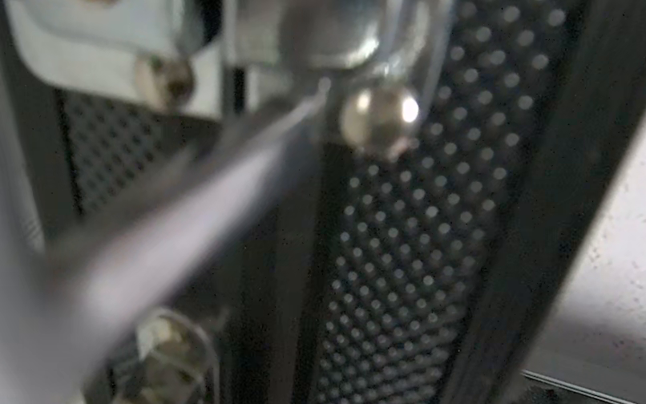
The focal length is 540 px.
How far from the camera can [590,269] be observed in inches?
19.43

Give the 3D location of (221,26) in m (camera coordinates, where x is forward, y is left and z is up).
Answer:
(0.054, 0.010, 0.016)

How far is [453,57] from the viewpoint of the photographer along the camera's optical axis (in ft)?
0.19

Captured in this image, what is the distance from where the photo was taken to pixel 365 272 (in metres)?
0.07

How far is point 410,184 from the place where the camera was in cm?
6.2

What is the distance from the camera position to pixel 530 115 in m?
0.06

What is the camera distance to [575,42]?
0.06 m

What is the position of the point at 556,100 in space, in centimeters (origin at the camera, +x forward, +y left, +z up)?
(5.7, -2.2, 0.9)

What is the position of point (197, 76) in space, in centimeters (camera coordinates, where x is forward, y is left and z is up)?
(5.6, 1.3, 1.2)

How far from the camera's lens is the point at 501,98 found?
5.8 centimetres

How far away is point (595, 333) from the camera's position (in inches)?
20.14

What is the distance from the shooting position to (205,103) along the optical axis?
57mm
